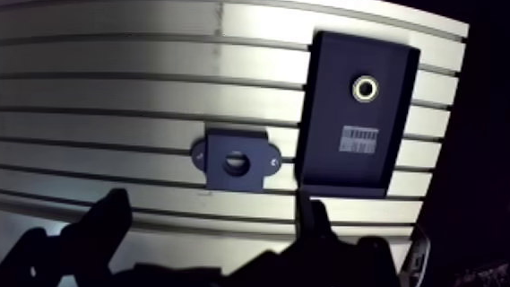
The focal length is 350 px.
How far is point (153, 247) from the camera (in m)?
0.501
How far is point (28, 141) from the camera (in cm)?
42.6
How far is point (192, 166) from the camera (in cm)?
45.6
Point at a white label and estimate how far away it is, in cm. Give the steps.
Pixel: (359, 136)
Edge pixels: (357, 153), (360, 127)
Apparent size = √((360 − 357)² + (153 − 127)²) = 26 px
Physical size ≈ 3.6 cm
Depth = focal length × physical size ÷ apparent size = 350 × 3.6 ÷ 26 = 48.5 cm
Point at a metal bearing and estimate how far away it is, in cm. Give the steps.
Pixel: (366, 86)
Edge pixels: (365, 75), (365, 102)
Apparent size = 102 − 75 = 27 px
Physical size ≈ 3.4 cm
Depth = focal length × physical size ÷ apparent size = 350 × 3.4 ÷ 27 = 44.1 cm
